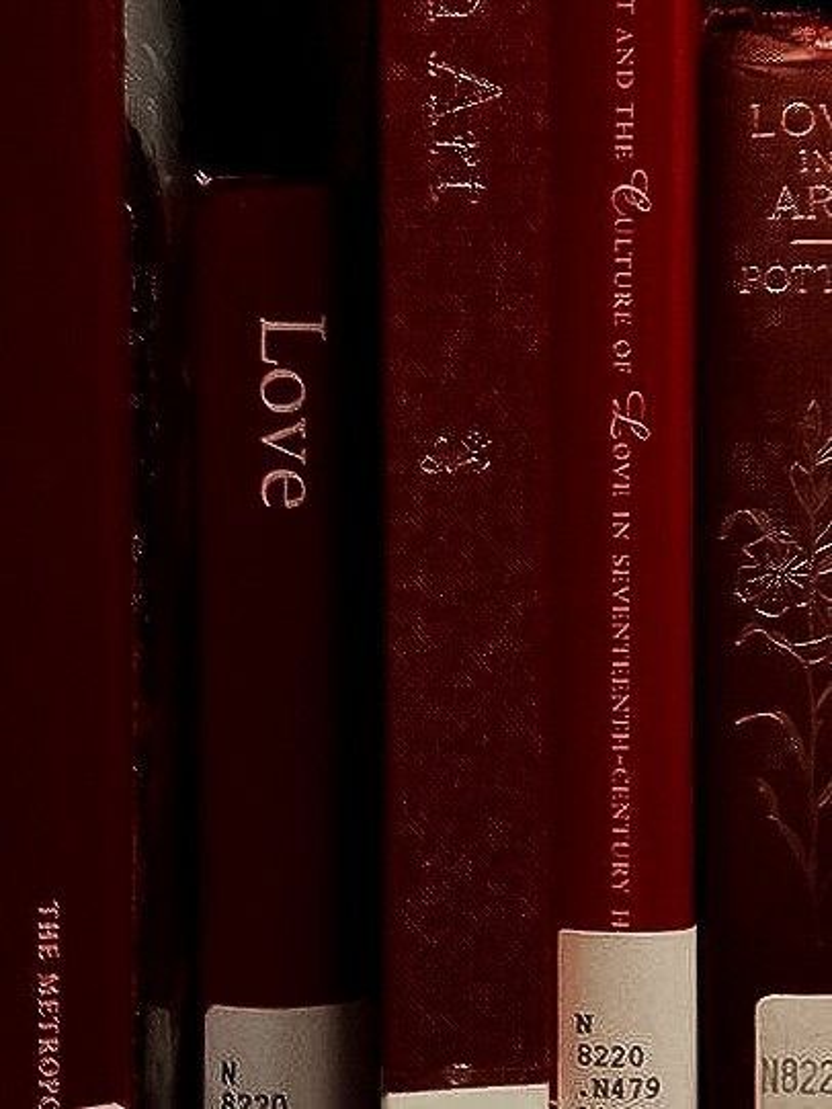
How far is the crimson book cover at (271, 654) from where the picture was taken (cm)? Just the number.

40.3

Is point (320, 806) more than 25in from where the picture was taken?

no

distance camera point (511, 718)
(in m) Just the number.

0.392

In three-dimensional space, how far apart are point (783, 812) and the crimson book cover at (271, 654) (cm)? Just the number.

8.6

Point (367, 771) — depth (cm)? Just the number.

41.0

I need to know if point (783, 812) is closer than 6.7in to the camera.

no

